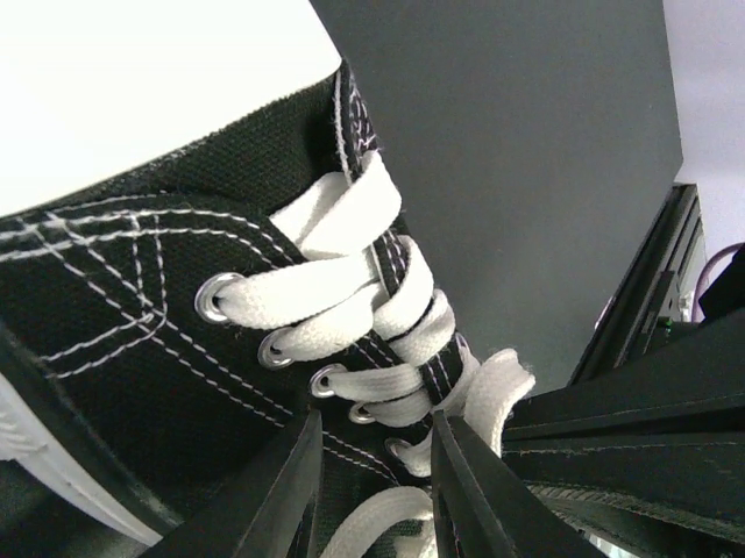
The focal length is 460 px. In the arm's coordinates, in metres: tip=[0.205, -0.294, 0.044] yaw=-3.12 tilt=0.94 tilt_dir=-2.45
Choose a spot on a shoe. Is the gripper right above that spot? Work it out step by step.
Shoe: at (239, 284)
Going straight down, the gripper lands at: (348, 433)
Gap right in the image: about -0.033 m
Gap up in the image: about 0.031 m
Image right, in the arm's axes = (cos(yaw), sin(yaw)) = (cos(-3.12), sin(-3.12)) = (-1.000, -0.022)
Image up, in the arm's axes = (-sin(yaw), cos(yaw)) = (0.022, -1.000)
Move = gap right * image right + gap up * image up = -0.033 * (-1.000, -0.022) + 0.031 * (0.022, -1.000) = (0.034, -0.030) m
Goal = tip + move = (0.205, -0.294) + (0.034, -0.030) = (0.239, -0.324) m
Length of the move = sqrt(0.034^2 + (-0.030)^2) = 0.045 m
Lined up (within 0.02 m)? 0.045 >= 0.02, so no
